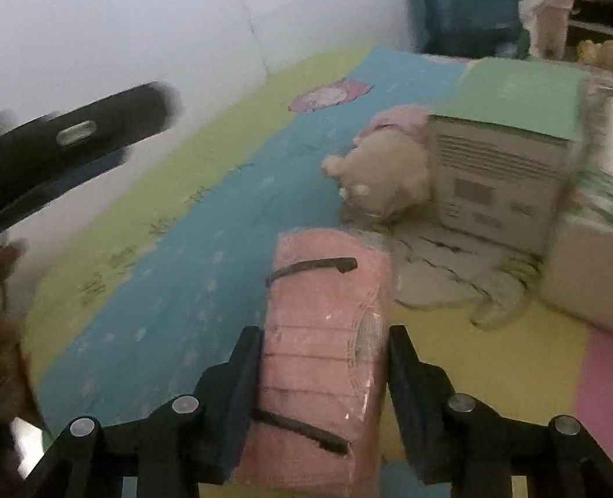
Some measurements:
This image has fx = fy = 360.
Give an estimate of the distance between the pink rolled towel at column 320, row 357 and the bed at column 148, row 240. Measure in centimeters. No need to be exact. Approx. 19 centimeters
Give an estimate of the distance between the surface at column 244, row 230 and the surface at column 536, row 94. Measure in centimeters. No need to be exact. Approx. 18 centimeters
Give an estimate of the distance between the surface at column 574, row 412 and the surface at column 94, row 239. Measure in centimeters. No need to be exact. Approx. 34 centimeters
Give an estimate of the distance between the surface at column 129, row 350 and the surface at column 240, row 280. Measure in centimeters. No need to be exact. Approx. 8 centimeters
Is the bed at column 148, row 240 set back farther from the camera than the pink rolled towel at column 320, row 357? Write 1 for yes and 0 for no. 1
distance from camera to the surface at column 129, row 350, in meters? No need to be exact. Approx. 0.18 meters
